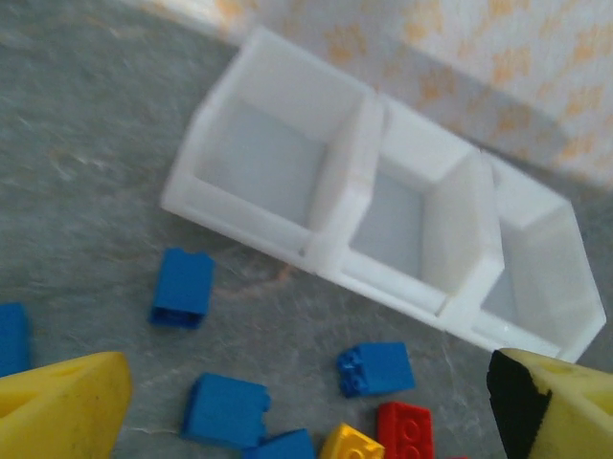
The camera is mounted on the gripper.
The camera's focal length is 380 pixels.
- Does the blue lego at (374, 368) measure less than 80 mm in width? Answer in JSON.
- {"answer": true}
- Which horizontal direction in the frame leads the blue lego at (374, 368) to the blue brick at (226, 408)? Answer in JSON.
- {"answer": "left"}
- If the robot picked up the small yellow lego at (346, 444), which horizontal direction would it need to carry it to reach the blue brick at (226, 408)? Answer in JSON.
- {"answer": "left"}
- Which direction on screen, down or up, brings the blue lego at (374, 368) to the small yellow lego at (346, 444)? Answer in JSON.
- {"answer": "down"}
